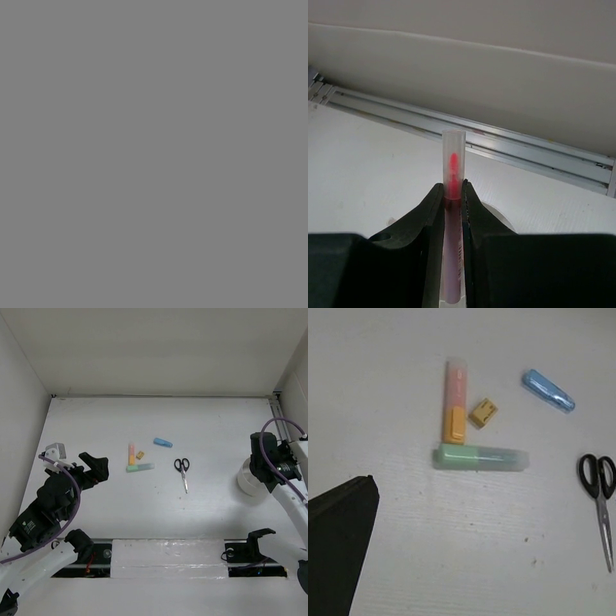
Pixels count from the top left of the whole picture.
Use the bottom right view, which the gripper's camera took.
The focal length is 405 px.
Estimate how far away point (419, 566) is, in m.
0.399
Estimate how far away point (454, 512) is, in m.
0.439
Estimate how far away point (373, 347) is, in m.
0.464
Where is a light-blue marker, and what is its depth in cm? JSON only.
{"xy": [548, 390], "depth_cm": 56.0}
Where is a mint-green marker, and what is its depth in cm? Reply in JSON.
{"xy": [479, 457], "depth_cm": 46.3}
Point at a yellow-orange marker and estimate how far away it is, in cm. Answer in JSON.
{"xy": [454, 413], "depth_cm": 46.8}
